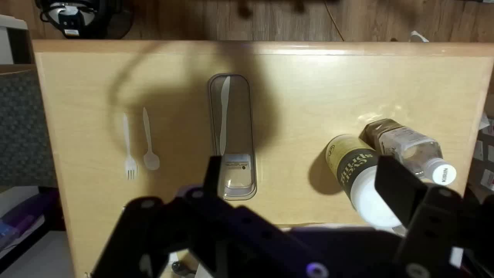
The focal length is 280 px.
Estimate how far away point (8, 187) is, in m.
1.220
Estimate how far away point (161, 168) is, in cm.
62.1
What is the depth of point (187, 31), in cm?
125.8
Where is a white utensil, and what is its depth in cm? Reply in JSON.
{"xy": [151, 159], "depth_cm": 61.6}
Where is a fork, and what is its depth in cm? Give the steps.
Pixel: (131, 165)
Edge pixels: (124, 113), (132, 179)
Size in pixels = √((132 - 124)² + (179 - 113)²) = 66 px
Real size ≈ 14.7 cm
Distance = focal length × real size / size in pixels = 280 × 14.7 / 66 = 62.4 cm
